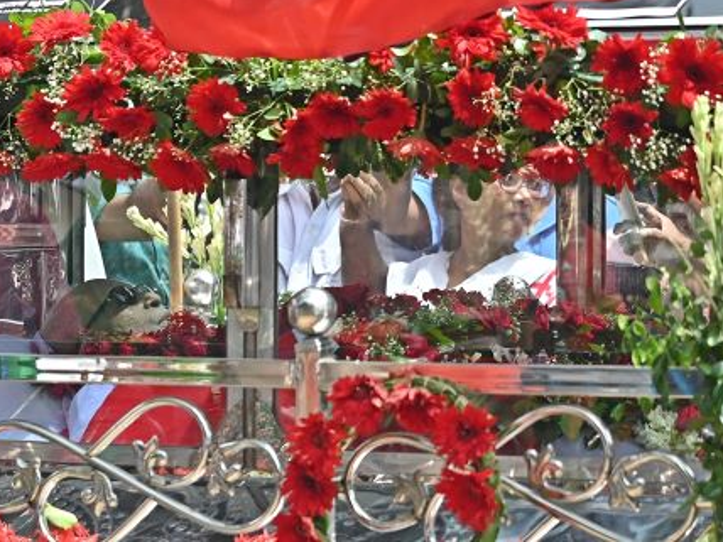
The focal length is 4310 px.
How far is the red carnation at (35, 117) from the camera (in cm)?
1190.6
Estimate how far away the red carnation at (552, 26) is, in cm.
1116.4
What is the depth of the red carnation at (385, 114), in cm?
1114.8
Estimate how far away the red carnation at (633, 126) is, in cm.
1092.2
